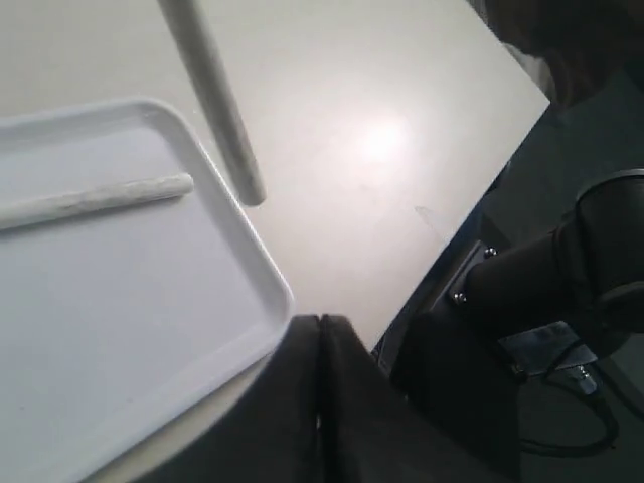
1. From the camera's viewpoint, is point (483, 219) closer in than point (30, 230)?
No
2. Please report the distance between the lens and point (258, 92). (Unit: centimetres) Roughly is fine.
42 cm
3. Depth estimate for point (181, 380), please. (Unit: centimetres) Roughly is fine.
29 cm
